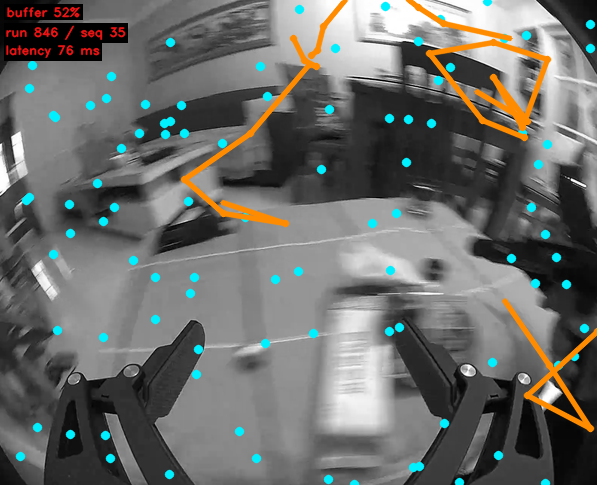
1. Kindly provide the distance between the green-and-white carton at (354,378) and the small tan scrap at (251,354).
95 mm
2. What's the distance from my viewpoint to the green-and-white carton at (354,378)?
157 mm
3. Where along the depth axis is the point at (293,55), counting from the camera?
1817 mm
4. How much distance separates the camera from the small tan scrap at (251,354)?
194 mm
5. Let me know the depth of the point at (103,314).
765 mm
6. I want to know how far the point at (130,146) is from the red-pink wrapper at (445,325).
2028 mm
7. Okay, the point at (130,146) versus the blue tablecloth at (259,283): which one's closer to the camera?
The blue tablecloth at (259,283)
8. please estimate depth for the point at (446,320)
171 mm
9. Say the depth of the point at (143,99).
2394 mm
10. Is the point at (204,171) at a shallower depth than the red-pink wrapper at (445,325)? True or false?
False
